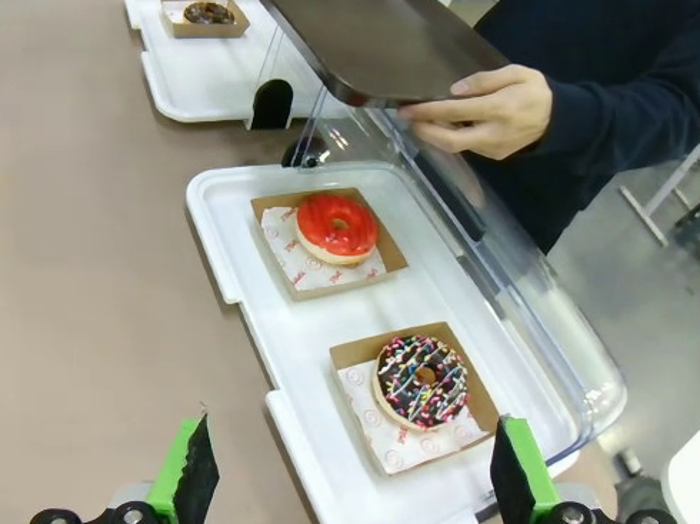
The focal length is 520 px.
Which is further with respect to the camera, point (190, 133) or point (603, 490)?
point (190, 133)

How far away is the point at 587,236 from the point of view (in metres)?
2.56

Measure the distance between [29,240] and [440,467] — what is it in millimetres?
470

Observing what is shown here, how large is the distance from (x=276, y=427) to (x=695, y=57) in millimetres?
617

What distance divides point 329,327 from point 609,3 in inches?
21.13

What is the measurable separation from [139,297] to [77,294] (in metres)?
0.06

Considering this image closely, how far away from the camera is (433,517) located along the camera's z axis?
1.356 ft

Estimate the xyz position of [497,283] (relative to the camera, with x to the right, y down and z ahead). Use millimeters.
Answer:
(112, 16, 383)

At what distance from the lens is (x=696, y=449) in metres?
0.61

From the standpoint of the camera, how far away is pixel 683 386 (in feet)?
6.91

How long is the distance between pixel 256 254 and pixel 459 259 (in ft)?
0.83

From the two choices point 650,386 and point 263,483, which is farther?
point 650,386

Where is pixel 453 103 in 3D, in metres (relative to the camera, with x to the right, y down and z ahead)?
(0.091, -0.140, 0.438)

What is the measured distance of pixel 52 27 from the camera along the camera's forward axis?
0.72 m

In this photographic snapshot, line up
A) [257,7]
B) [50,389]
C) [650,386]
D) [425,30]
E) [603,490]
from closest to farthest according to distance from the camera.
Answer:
[50,389]
[603,490]
[425,30]
[257,7]
[650,386]

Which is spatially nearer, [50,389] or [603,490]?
[50,389]

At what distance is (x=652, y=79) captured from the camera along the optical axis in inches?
20.44

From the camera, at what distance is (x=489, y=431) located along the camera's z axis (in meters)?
0.47

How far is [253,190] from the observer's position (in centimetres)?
59.1

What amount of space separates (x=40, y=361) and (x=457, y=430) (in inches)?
15.26

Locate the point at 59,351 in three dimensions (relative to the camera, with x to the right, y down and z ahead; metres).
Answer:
(-0.260, 0.078, 0.408)

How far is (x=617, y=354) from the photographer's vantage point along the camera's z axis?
81.63 inches

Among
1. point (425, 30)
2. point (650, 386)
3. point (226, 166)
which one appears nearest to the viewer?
point (425, 30)
